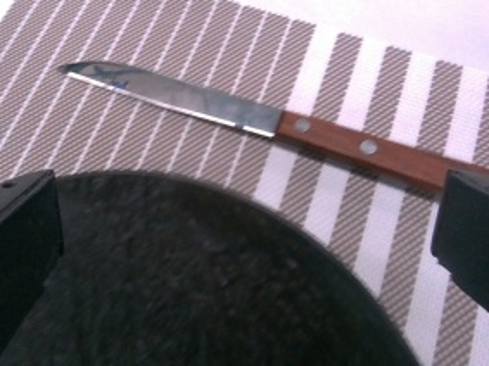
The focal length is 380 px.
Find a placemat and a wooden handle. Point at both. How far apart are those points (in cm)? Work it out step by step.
Placemat: pixel (23, 119), depth: about 17.1 cm
Wooden handle: pixel (374, 154), depth: about 14.5 cm
Difference across the image: about 15.0 cm
Depth difference = 17.1 - 14.5 = 2.6 cm
Distance = sqrt(difference across the image^2 + depth difference^2) = sqrt(15.0^2 + 2.6^2) = 15.2 cm
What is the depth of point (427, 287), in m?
0.138
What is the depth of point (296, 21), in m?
0.180
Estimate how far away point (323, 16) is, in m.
0.180
